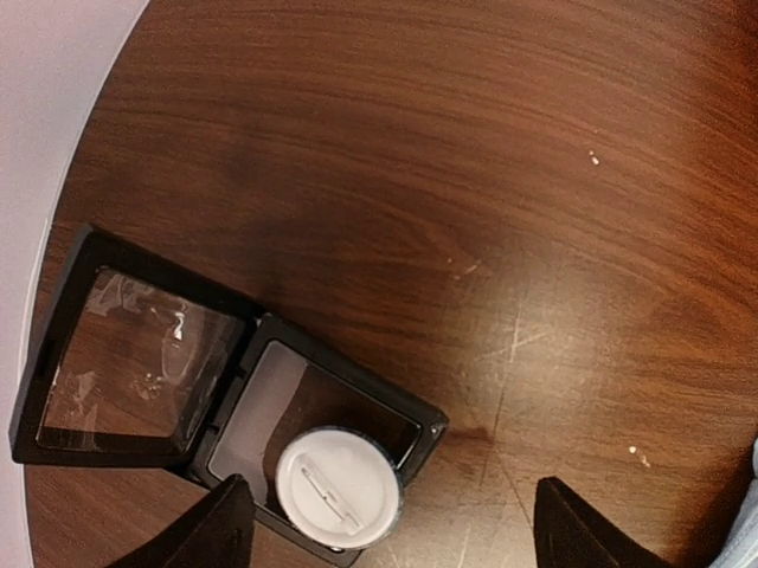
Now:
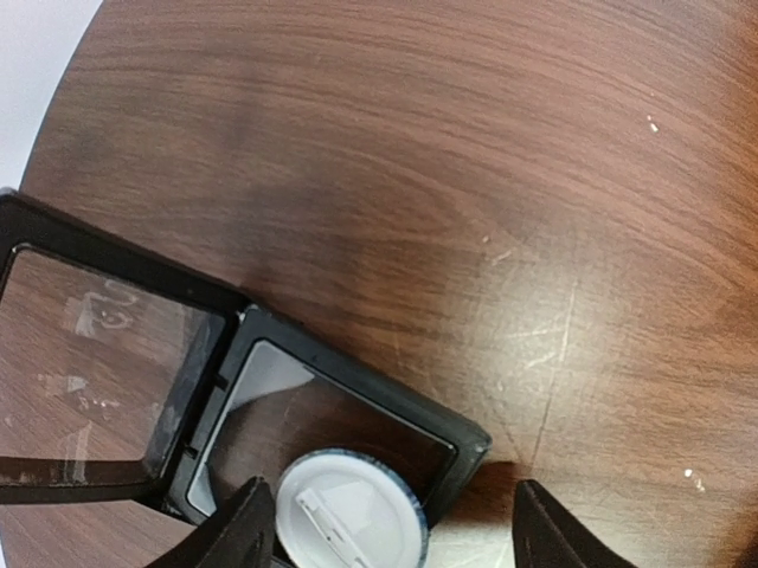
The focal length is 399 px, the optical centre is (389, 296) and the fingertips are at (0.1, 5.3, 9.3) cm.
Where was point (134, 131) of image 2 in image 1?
[162, 170]
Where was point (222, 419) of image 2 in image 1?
[240, 402]
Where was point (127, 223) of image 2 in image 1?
[160, 247]
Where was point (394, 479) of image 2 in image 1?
[377, 448]
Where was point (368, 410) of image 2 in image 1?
[357, 395]
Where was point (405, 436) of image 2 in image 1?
[385, 415]
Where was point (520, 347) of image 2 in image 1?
[479, 344]
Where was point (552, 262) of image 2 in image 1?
[504, 276]
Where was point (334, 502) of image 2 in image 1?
[330, 468]
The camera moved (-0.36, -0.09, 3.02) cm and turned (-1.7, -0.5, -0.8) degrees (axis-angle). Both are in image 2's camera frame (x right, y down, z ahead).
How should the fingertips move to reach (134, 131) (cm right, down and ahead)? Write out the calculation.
In image 1: (162, 170)
Lens distortion: too large to triangulate
Depth by eye ≈ 11.2 cm
Right of the camera ≈ -8.9 cm
Down from the camera ≈ -5.8 cm
Offset = (right, down, depth) - fingertips = (-8.9, -5.8, 11.2) - (0.1, 5.3, 9.3) = (-9.0, -11.1, 1.9) cm
Is that point where the fingertips would close? no
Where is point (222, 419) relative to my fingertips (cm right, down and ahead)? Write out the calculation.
In image 1: (240, 402)
Lens distortion: noticeable, but triangulation still works here
Without the rotation = (240, 402) rotated by (1.7, 0.5, 0.8) degrees = (244, 387)
Disparity in y = 387 - 419 = -32 px
Pixels from centre = 387 - 296 = 91 px
Depth = (focal length × move down - pixels from centre × move ahead) / disparity = (399 × (-0.09) - 91 × 3.02) / (-32) = (-35.91 - 274.82) / (-32) = -310.73 / (-32) = 9.7 cm
Right of the camera ≈ -4.5 cm
Down from the camera ≈ 3.3 cm
Offset = (right, down, depth) - fingertips = (-4.5, 3.3, 9.7) - (0.1, 5.3, 9.3) = (-4.6, -2.0, 0.4) cm
Is that point where the fingertips would close? maybe
